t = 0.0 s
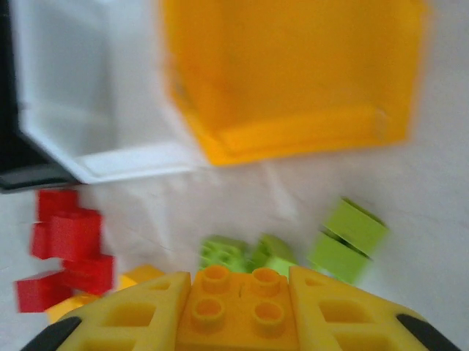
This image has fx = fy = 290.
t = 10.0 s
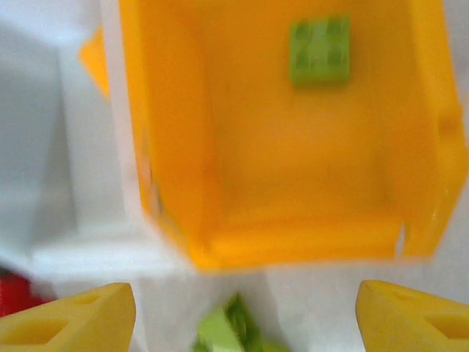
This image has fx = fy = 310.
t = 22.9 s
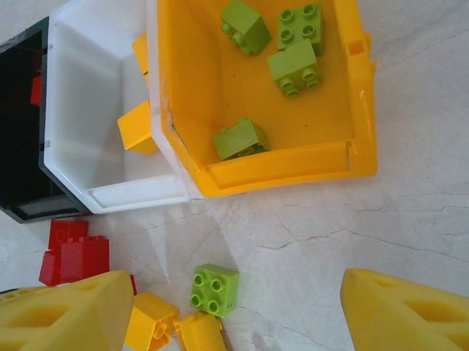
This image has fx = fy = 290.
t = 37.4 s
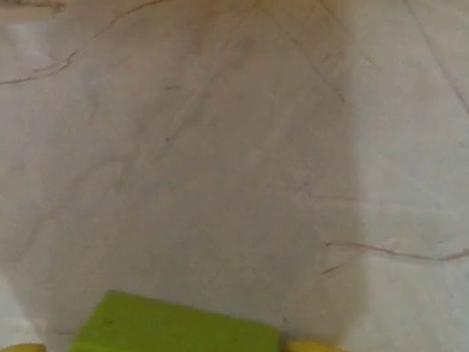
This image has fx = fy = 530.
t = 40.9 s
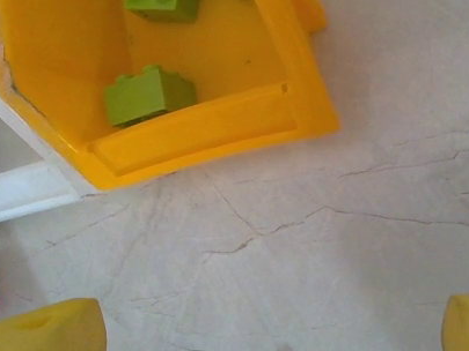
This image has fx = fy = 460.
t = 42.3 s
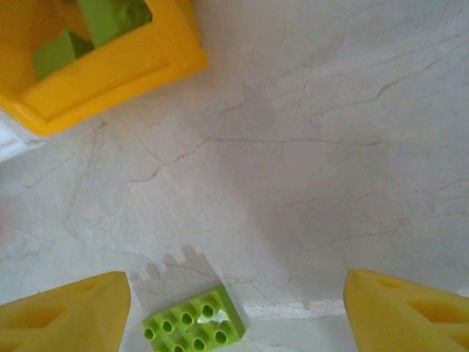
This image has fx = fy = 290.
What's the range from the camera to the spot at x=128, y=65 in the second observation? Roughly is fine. About 14 cm.
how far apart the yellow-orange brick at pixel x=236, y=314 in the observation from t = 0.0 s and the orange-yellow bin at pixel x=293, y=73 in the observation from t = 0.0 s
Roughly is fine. roughly 18 cm
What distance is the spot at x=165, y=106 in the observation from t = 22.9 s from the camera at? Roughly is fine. It's 18 cm away.
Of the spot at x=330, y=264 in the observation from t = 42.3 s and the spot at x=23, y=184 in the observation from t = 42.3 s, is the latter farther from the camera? Yes
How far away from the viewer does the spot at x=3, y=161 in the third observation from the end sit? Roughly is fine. I'd say 9 cm.
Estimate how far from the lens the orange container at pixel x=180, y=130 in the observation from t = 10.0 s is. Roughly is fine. Looks like 16 cm.
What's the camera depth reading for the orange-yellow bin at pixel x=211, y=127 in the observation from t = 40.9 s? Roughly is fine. Around 19 cm.
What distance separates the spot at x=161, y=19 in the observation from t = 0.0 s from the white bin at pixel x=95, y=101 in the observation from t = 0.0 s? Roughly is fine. It's about 13 cm.
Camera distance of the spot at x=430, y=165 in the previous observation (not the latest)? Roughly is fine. 19 cm.
